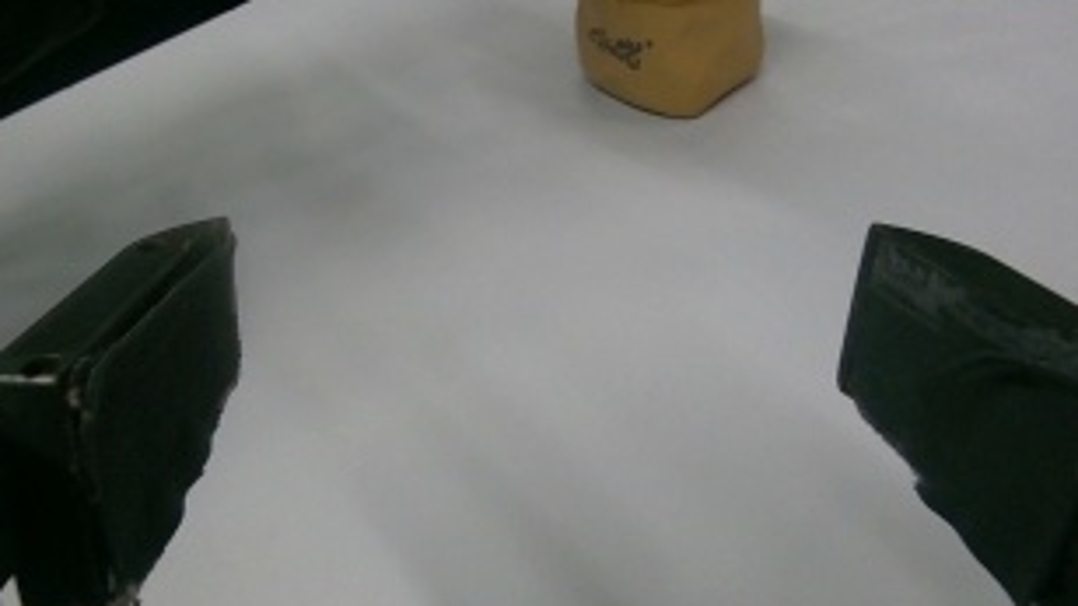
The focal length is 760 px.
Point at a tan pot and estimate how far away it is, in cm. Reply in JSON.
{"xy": [670, 22], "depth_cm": 31.0}
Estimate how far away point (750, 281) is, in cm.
26.4
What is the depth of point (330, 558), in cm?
22.3
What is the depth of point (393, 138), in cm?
38.2
